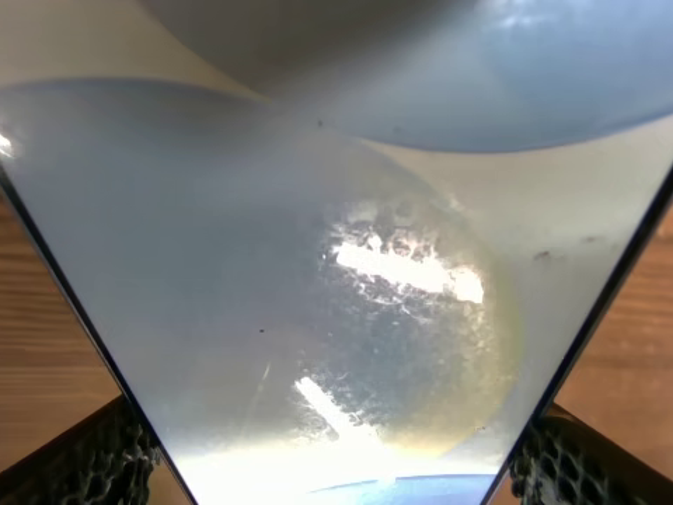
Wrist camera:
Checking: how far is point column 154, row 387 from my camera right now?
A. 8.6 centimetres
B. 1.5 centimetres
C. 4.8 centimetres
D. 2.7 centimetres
A
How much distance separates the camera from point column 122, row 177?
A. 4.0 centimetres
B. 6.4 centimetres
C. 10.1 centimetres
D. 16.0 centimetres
B
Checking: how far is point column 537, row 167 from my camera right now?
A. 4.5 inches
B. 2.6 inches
B
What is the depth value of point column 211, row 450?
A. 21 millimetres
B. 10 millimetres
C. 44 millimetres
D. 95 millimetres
D
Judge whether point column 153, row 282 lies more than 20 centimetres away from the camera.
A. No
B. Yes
A
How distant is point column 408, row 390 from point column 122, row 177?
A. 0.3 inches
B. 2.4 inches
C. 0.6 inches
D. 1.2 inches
B
